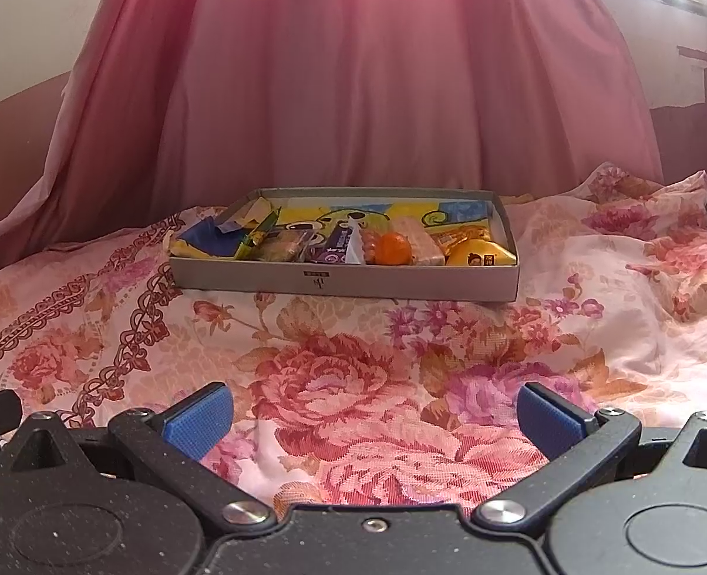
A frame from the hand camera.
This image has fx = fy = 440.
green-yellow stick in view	YES
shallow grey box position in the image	(346,281)
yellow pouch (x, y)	(479,254)
